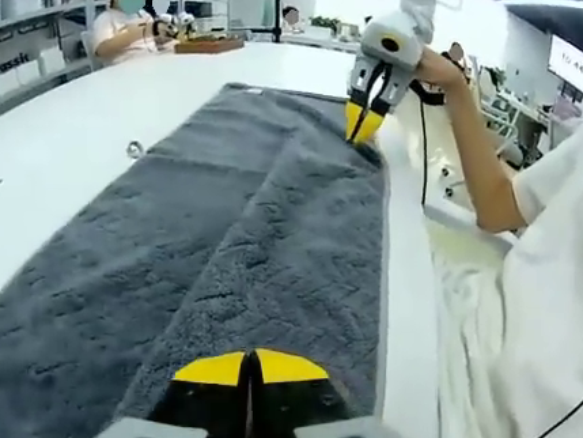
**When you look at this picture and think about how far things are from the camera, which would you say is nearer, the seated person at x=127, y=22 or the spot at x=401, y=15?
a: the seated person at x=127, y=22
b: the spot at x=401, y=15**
b

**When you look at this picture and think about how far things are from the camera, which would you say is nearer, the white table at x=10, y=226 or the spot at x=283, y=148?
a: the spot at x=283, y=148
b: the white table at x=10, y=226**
b

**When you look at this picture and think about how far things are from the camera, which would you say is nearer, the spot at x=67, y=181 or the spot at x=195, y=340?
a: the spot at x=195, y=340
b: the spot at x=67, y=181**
a

